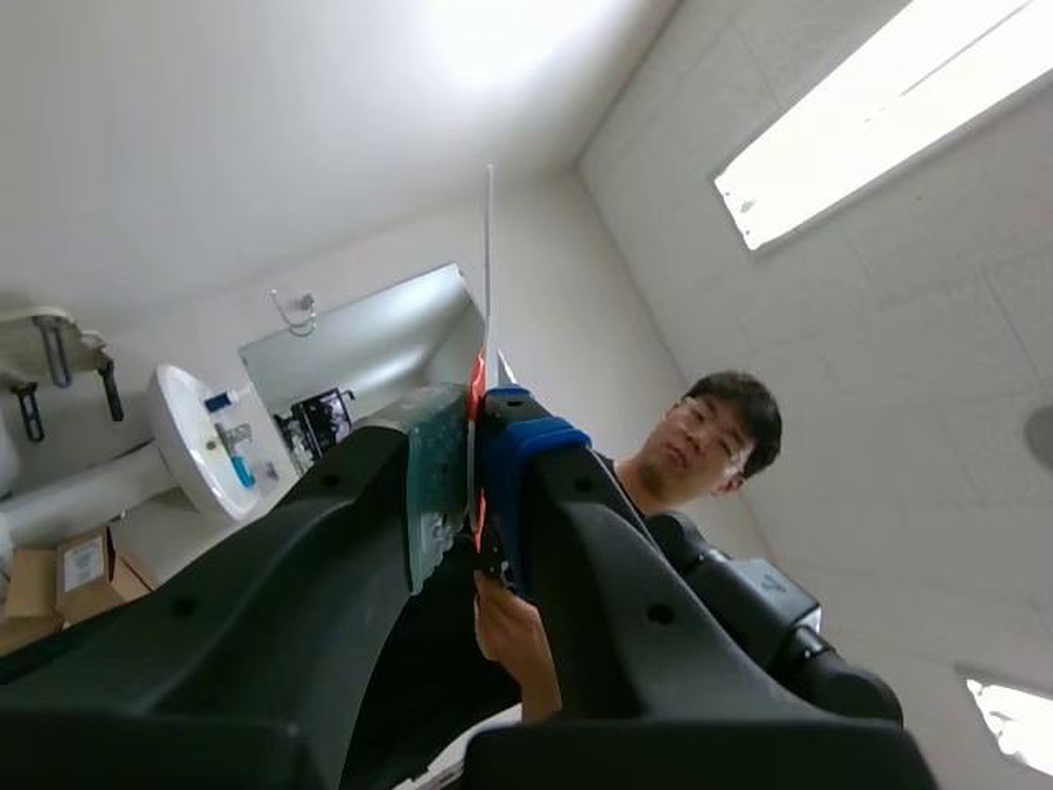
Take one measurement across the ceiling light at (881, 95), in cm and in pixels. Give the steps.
True span ≈ 27.5 cm
Opposite edges: (854, 52), (920, 157)
Span in pixels = √((920 − 854)² + (157 − 52)²) = 124 px
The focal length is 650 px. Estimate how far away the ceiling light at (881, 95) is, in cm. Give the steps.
Distance from the camera = focal length × true span / span in pixels = 650 × 27.5 / 124 = 144.2 cm
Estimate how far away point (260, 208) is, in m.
1.826
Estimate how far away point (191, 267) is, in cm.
195.6
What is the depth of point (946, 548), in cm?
181.3
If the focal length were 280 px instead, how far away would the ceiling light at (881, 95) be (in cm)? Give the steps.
Distance from the camera = focal length × true span / span in pixels = 280 × 27.5 / 124 = 62.1 cm
